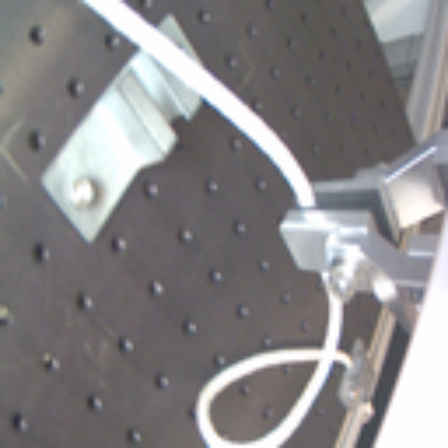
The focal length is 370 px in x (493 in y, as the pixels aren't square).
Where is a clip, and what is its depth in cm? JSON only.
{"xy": [110, 131], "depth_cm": 15.5}
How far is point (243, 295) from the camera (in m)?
0.20
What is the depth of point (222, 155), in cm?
19.5
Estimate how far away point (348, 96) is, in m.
0.27
